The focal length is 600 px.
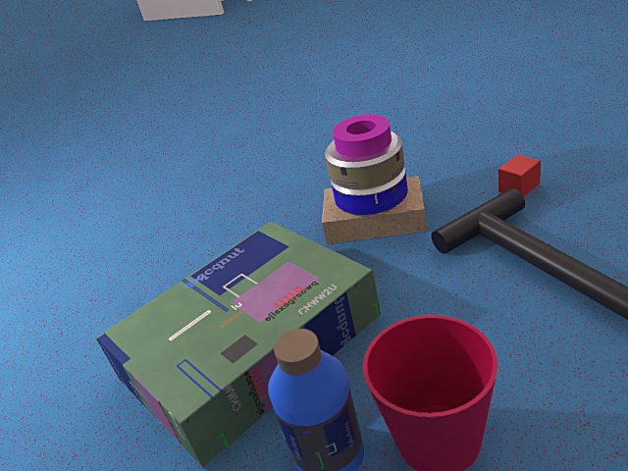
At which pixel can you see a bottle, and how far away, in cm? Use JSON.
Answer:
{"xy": [314, 405], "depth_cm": 39.9}

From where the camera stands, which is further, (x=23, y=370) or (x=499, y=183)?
(x=499, y=183)

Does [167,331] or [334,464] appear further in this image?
[167,331]

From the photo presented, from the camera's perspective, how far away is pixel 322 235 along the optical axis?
2.332ft

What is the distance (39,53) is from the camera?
171.2 cm

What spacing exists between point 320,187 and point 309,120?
0.22m

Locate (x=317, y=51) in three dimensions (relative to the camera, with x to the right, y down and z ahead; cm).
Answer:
(0.7, -38.2, 124.8)

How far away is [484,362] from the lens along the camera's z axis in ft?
1.39

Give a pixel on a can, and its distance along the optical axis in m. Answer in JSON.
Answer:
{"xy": [366, 167], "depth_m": 0.624}

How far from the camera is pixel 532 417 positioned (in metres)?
0.46

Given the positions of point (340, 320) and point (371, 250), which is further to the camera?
point (371, 250)

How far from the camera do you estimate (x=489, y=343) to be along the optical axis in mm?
413

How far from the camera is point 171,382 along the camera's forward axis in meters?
0.48

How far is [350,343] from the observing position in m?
0.56

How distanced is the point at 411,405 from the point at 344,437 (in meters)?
0.07

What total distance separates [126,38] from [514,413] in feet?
5.00

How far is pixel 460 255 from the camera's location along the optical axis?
631mm

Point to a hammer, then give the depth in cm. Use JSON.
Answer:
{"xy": [530, 249], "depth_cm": 58.3}

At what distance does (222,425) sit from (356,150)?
1.006 feet

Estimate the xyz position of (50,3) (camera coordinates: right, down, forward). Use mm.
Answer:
(-1023, -901, 2333)
